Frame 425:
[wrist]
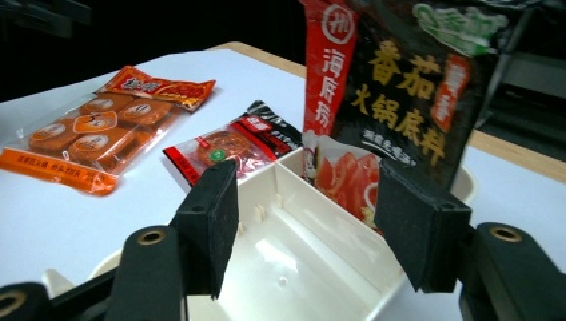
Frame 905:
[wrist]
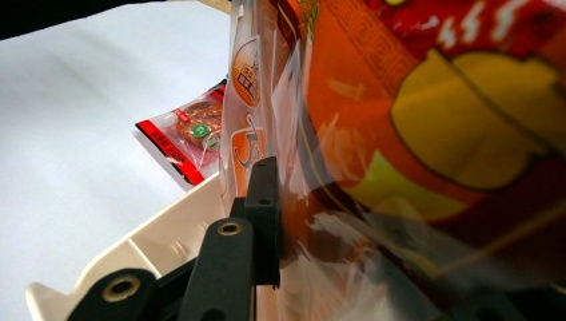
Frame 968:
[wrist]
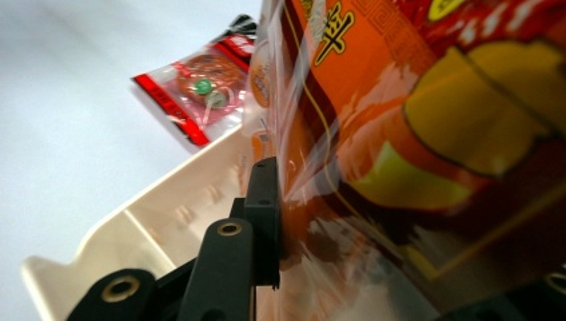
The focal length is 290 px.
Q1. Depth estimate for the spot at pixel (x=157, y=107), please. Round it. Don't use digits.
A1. eleven inches

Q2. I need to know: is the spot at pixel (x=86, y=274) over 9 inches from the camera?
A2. no

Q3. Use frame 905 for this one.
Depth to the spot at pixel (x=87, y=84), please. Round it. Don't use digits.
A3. fifteen inches

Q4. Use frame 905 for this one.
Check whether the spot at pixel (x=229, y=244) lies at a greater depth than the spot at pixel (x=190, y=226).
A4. no

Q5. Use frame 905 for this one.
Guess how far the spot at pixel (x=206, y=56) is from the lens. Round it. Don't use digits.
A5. seventeen inches

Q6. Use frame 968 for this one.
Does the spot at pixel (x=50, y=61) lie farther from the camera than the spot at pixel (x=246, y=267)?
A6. yes

